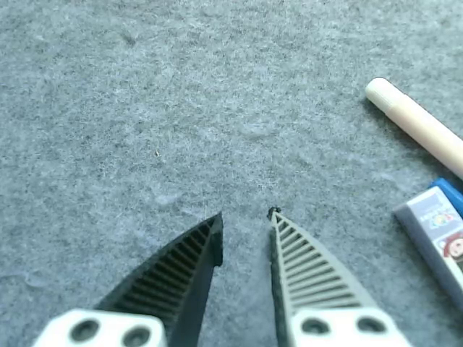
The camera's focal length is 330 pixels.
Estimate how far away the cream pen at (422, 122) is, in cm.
14.8
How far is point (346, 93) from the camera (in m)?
0.16
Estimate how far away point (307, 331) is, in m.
0.07
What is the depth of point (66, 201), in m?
0.16
